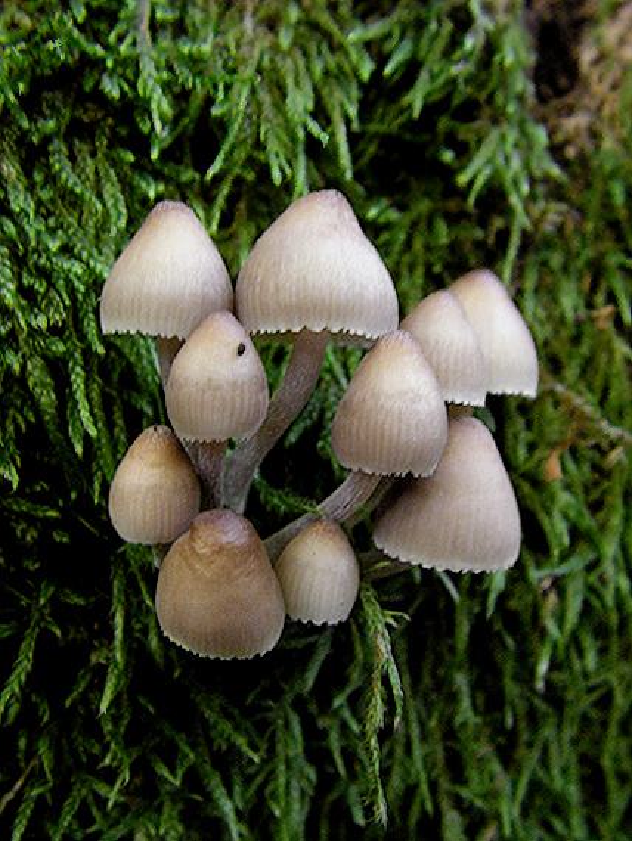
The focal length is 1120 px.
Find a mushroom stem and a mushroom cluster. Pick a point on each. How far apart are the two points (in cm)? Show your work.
Mushroom stem: pixel (276, 415), depth ≈ 19.1 cm
Mushroom cluster: pixel (371, 424), depth ≈ 17.3 cm
Difference in the image plane ≈ 1.5 cm
Depth difference = 19.1 - 17.3 = 1.8 cm
Distance = √(difference in the image plane² + depth difference²) = √(1.5² + 1.8²) = 2.3 cm
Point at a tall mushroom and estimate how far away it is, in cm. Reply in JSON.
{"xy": [306, 309], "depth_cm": 17.0}
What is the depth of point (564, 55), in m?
0.244
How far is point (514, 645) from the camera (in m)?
0.231
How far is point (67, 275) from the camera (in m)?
0.195
